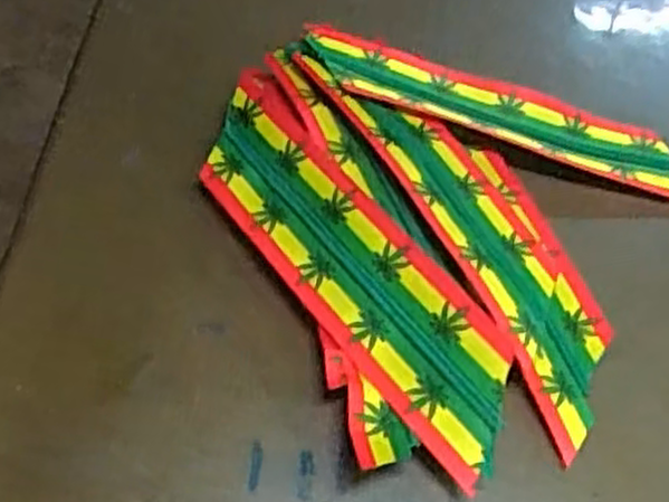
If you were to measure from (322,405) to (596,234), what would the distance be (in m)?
0.143

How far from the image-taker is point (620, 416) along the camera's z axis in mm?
319

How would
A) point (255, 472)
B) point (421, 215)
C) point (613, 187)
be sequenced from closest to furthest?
point (255, 472) < point (421, 215) < point (613, 187)

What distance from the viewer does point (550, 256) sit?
0.348 meters

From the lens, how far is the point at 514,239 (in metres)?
0.343

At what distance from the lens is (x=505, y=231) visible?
1.136 ft

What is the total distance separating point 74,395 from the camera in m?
0.317

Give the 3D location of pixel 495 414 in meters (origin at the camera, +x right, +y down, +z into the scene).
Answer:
(0.053, 0.054, 0.291)

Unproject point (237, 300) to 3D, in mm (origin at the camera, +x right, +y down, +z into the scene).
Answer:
(-38, 19, 343)

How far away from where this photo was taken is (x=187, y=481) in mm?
296

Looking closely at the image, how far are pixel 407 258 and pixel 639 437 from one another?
4.15 inches

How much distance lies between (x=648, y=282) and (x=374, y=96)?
13.7 cm

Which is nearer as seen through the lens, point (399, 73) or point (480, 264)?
point (480, 264)

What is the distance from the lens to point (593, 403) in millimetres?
323

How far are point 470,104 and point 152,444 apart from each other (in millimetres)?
200

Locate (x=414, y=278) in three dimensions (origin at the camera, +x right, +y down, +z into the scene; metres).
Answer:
(0.029, 0.010, 0.315)

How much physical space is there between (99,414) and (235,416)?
0.155 ft

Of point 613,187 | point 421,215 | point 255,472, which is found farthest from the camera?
point 613,187

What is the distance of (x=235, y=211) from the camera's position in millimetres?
352

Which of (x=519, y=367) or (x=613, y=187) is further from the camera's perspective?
(x=613, y=187)

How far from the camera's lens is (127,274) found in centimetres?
35.1

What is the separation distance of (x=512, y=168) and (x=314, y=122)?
0.089 m
